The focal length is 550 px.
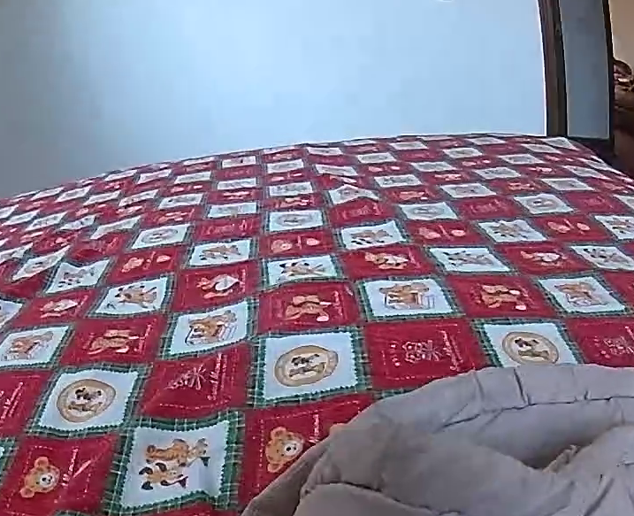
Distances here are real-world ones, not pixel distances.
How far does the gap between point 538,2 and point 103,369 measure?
2.375m

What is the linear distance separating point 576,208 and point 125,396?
0.694 m

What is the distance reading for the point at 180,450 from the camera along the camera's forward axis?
0.359 metres

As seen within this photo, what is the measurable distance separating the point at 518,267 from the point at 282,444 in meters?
0.369

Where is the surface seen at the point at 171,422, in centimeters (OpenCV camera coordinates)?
(-10.9, 12.3, 38.7)

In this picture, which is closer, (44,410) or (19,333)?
(44,410)

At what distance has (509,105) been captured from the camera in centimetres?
224.0

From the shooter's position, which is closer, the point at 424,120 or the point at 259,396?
the point at 259,396

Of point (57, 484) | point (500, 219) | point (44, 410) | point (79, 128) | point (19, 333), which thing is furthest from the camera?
point (79, 128)

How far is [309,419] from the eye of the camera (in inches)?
14.91

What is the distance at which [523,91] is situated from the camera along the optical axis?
222.3 centimetres

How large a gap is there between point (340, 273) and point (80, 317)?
0.947 ft

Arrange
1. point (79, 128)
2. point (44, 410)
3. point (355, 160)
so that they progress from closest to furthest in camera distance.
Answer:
point (44, 410)
point (355, 160)
point (79, 128)

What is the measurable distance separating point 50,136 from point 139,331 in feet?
6.086

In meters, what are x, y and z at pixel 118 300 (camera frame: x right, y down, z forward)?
(-0.224, 0.045, 0.591)

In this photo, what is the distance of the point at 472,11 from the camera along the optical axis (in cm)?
207.7

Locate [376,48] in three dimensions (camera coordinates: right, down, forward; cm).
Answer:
(27.1, -85.6, 210.2)

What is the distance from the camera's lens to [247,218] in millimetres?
813

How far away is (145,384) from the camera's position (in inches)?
17.19

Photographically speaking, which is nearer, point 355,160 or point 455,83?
point 355,160

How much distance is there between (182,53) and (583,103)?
3.117m

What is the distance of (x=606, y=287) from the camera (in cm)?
54.1

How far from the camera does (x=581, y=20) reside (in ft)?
11.622
